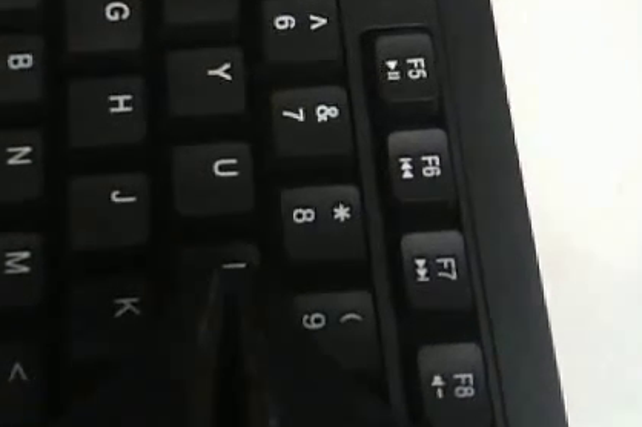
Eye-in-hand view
Report the keyboard at (85, 59)'s offset above or below the gripper's aim line in the end effector's frame. A rough figure will do.
up: 40 millimeters
Depth estimate for the keyboard at (85, 59), please. A rough figure will do.
roughly 144 millimeters
From the wrist camera, does the keyboard at (85, 59) show up left or right of the gripper?
left
